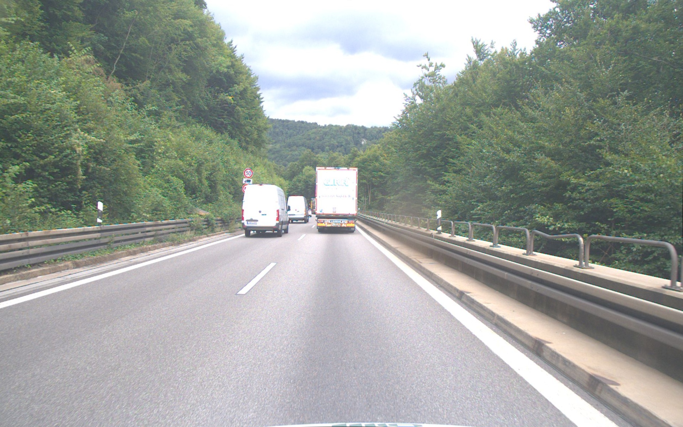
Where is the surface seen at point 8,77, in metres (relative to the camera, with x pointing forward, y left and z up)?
(16.77, 9.90, 3.70)

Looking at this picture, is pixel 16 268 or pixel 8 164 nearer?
pixel 16 268

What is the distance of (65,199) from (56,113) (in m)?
2.48

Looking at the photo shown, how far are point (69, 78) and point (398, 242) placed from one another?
1393 cm

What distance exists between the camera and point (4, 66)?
1566cm

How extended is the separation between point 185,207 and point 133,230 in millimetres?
9870

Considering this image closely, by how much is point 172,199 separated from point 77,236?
42.0 feet

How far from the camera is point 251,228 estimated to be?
28344 mm

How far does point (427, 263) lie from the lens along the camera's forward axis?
50.4 feet

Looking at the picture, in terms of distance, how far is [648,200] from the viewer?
1727 cm

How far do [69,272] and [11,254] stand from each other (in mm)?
2057

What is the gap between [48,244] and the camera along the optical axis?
12.9m

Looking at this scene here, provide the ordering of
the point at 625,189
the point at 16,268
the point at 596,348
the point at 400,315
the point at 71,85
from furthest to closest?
the point at 71,85 → the point at 625,189 → the point at 16,268 → the point at 400,315 → the point at 596,348

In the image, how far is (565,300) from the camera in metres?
7.10

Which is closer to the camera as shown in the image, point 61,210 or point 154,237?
point 61,210

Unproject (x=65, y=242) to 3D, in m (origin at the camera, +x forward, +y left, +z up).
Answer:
(13.75, 6.74, -0.74)

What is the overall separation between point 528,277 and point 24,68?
16391 millimetres

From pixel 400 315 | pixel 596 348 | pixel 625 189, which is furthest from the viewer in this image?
pixel 625 189

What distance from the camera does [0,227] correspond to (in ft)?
36.1

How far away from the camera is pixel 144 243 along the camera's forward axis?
19.6 metres

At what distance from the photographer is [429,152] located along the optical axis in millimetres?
62571

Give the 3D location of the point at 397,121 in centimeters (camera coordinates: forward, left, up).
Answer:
(7762, -678, 1146)

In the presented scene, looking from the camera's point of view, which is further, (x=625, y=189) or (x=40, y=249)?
(x=625, y=189)
